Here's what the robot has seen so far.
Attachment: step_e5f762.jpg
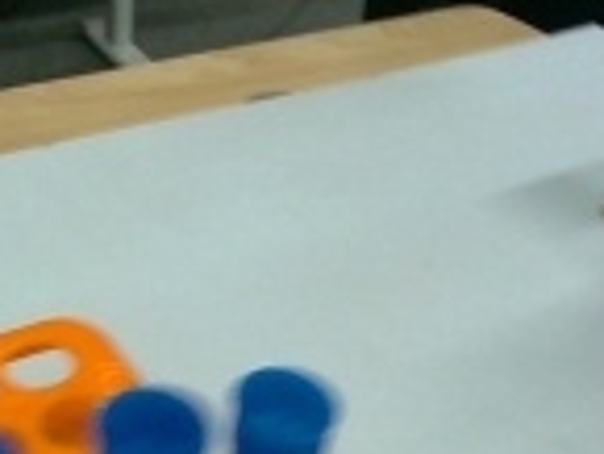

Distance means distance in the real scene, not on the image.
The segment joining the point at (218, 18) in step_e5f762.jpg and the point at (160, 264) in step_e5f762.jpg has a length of 1820 millimetres.
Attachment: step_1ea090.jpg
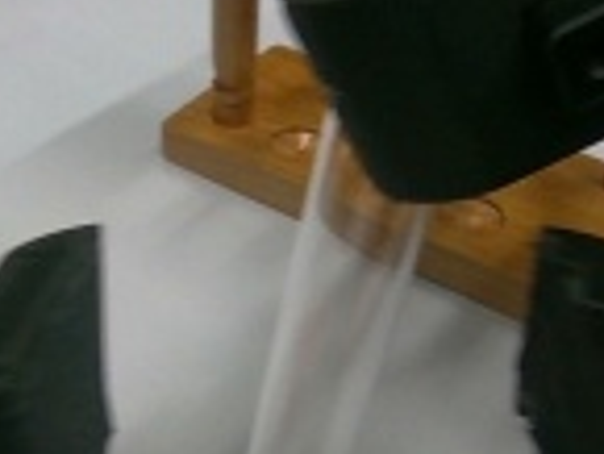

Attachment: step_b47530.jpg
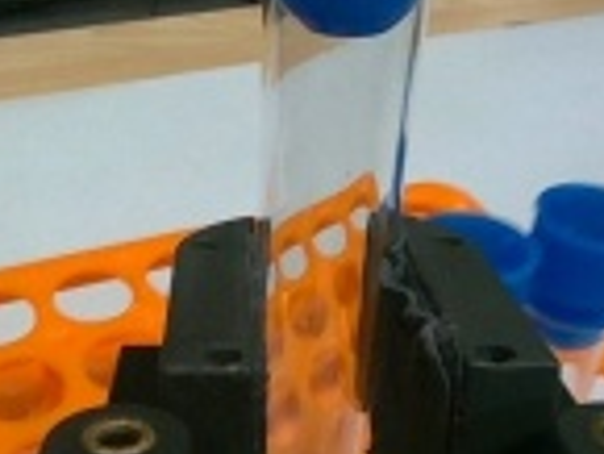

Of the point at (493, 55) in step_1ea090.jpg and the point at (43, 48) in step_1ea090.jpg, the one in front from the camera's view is the point at (493, 55) in step_1ea090.jpg.
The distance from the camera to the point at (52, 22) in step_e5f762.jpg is 1987 millimetres.
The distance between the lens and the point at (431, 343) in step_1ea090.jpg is 249 millimetres.
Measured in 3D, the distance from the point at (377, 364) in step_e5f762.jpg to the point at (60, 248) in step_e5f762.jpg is 130 millimetres.
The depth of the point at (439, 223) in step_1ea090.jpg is 267 millimetres.
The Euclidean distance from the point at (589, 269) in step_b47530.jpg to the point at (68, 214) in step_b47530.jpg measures 217 millimetres.
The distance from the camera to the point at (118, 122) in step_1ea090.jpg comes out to 323 millimetres.
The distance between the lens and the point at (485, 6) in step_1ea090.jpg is 78 millimetres.
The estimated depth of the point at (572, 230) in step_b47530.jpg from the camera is 127 millimetres.
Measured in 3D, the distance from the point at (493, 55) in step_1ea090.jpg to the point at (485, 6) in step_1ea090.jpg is 5 millimetres.
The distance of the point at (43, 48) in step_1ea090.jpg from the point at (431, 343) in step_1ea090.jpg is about 206 millimetres.
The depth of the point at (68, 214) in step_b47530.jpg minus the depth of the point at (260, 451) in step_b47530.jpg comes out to 223 millimetres.
